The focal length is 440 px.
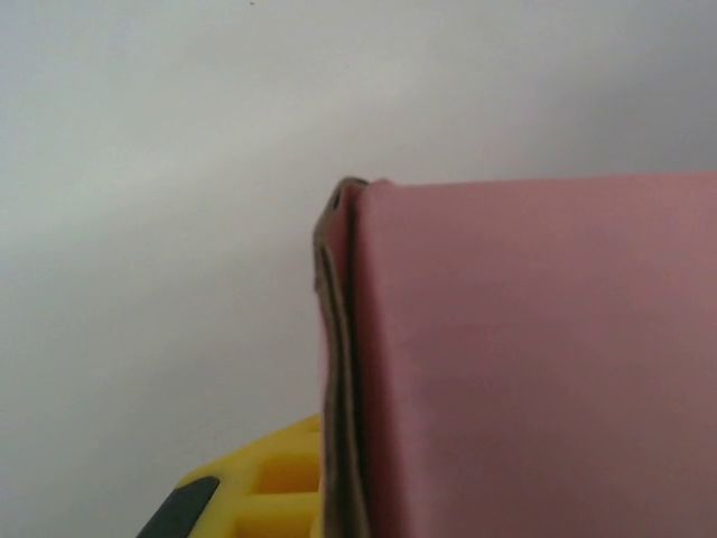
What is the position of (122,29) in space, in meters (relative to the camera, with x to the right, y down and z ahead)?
(-0.117, -0.121, 0.219)

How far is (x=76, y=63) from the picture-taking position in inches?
8.17

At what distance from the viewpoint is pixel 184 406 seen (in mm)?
130

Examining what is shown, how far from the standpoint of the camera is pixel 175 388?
133 mm

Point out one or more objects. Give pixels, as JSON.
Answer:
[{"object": "card", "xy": [538, 359]}]

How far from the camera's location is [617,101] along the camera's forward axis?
18.7 cm

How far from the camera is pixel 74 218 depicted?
0.539 feet

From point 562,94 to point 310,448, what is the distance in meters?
0.186

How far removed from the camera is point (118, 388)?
133 millimetres

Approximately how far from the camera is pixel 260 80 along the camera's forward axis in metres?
0.199

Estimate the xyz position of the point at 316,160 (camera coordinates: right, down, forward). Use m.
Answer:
(-0.015, -0.043, 0.175)

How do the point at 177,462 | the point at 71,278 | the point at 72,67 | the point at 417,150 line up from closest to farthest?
the point at 177,462
the point at 71,278
the point at 417,150
the point at 72,67

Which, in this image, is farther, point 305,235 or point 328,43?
point 328,43

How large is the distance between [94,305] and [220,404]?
0.057m

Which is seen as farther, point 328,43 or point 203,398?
point 328,43

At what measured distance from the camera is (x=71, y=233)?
16.1 cm

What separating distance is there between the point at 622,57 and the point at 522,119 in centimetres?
6.6

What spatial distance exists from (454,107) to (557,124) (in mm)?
43
